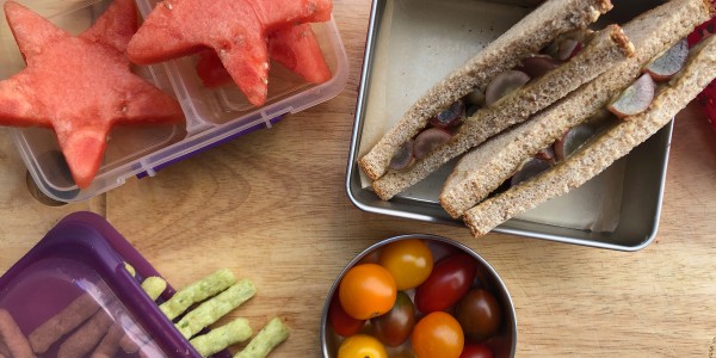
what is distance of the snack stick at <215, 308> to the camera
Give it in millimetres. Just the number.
540

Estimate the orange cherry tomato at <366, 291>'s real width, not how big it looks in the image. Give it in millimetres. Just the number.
26

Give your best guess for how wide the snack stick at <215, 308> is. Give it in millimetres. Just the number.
9

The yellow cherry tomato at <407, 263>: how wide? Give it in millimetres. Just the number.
23

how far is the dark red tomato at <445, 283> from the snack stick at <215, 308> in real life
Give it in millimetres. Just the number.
106

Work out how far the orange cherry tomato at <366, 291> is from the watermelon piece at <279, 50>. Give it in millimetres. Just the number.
113

